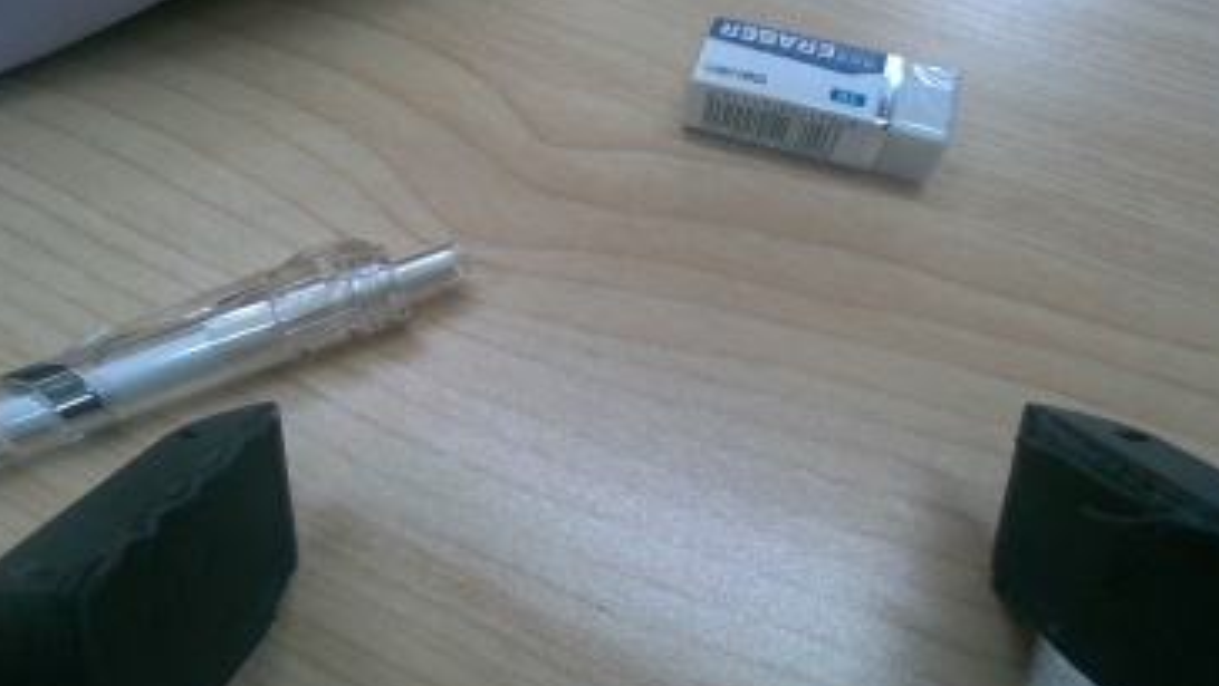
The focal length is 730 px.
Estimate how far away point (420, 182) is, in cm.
12.7
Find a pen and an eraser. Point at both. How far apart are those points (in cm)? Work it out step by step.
Pen: at (155, 373), depth: about 10.1 cm
Eraser: at (822, 92), depth: about 12.1 cm
Offset across the image: about 11.0 cm
Depth offset = 12.1 - 10.1 = 2.0 cm
Distance = sqrt(offset across the image^2 + depth offset^2) = sqrt(11.0^2 + 2.0^2) = 11.2 cm
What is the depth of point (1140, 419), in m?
0.107
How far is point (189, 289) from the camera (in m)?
0.117
